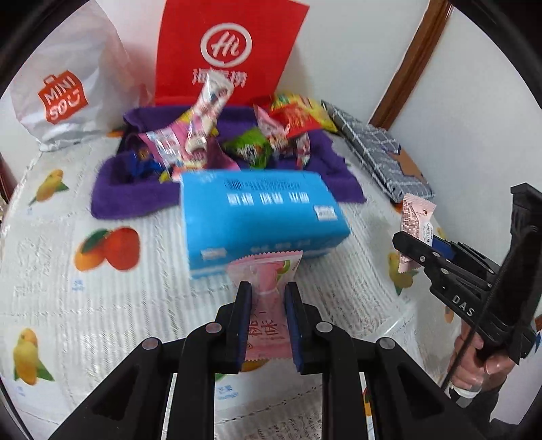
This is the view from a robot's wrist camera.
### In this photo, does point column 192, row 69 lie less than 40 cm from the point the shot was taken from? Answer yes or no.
Yes.

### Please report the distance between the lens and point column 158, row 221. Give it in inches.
7.9 in.

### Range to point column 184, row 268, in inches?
7.2 in.

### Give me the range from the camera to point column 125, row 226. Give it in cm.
18.5 cm.

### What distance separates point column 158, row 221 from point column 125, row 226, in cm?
3.9 cm.

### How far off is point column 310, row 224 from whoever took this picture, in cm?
18.0 cm.

